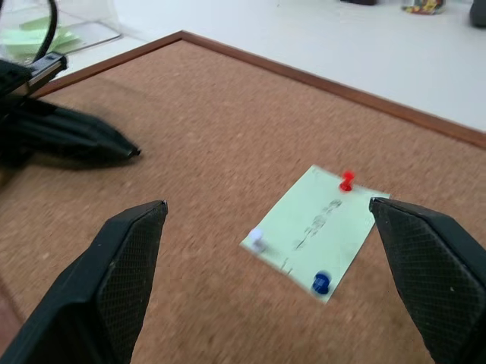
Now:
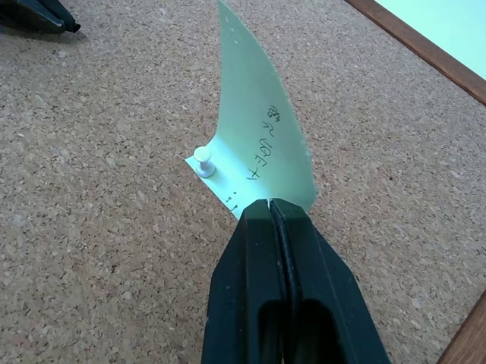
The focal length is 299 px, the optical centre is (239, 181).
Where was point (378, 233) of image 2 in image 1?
hidden
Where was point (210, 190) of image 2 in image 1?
[267, 261]
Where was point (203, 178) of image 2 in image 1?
[258, 253]
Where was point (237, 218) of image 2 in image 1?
[294, 278]
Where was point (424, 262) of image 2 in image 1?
hidden
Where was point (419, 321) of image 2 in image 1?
hidden
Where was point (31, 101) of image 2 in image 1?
hidden
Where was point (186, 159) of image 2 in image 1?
[241, 242]
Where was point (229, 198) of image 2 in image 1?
[284, 263]
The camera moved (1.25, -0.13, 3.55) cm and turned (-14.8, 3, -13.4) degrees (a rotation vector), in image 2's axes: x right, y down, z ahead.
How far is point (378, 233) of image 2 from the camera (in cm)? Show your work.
Same point in image 1: hidden, so can't triangulate
Depth by eye ≈ 12.3 cm
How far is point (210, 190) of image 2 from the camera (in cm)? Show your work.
Same point in image 1: (267, 261)
Lens distortion: small
Corrected for the turn = (267, 261) rotated by (14.8, -3, 13.4) degrees = (241, 185)
Parallax in x = 241 − 210 = 31 px
Pixels from centre = 241 − 239 = 2 px
Depth = (focal length × move right − pixels from centre × move ahead) ÷ parallax = (299 × 1.25 − 2 × 3.55) ÷ 31 = (373.75 − 7.1) ÷ 31 = 366.65 ÷ 31 = 11.8 cm
